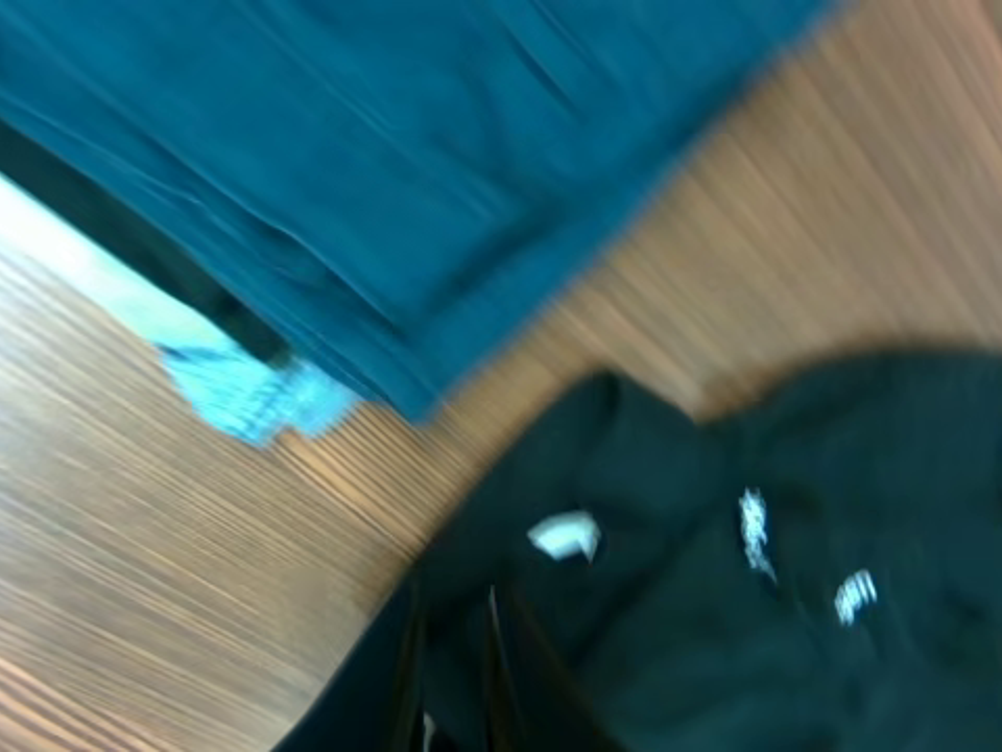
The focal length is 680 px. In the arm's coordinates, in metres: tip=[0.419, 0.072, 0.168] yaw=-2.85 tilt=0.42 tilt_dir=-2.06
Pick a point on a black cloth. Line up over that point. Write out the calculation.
Black cloth: pixel (128, 237)
Where the gripper would land: (327, 404)
Gap right in the image: about -0.060 m
Gap up in the image: about 0.055 m
Image right, in the arm's axes = (cos(yaw), sin(yaw)) = (cos(-2.85), sin(-2.85)) = (-0.958, -0.287)
Image up, in the arm's axes = (-sin(yaw), cos(yaw)) = (0.287, -0.958)
Move = gap right * image right + gap up * image up = -0.060 * (-0.958, -0.287) + 0.055 * (0.287, -0.958) = (0.073, -0.035) m
New position = tip + move = (0.419, 0.072) + (0.073, -0.035) = (0.492, 0.037) m
Length of the move = sqrt(0.073^2 + (-0.035)^2) = 0.081 m
Lined up before the move (within 0.02 m)? 0.081 >= 0.02, so no
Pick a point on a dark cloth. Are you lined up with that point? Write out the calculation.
Dark cloth: pixel (902, 452)
Where the gripper would land: (327, 404)
Gap right in the image: about 0.305 m
Gap up in the image: about -0.047 m
Image right, in the arm's axes = (cos(yaw), sin(yaw)) = (cos(-2.85), sin(-2.85)) = (-0.958, -0.287)
Image up, in the arm's axes = (-sin(yaw), cos(yaw)) = (0.287, -0.958)
Move = gap right * image right + gap up * image up = 0.305 * (-0.958, -0.287) + (-0.047) * (0.287, -0.958) = (-0.306, -0.043) m
New position = tip + move = (0.419, 0.072) + (-0.306, -0.043) = (0.113, 0.029) m
Length of the move = sqrt((-0.306)^2 + (-0.043)^2) = 0.309 m
Lined up (within 0.02 m)? 0.309 >= 0.02, so no
